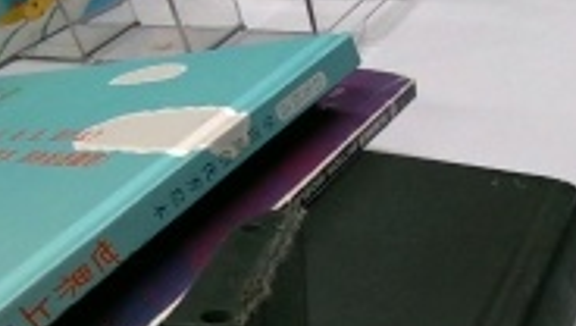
Do you see a thin purple book anywhere? Reply YES or NO.
=> YES.
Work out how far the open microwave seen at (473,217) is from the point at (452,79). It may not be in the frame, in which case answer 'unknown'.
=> unknown
Find a notebook and give the pixel. It may not be in the frame, in which case answer 'unknown'.
=> (446,255)
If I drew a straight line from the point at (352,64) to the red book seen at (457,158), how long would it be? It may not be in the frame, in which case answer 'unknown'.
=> unknown
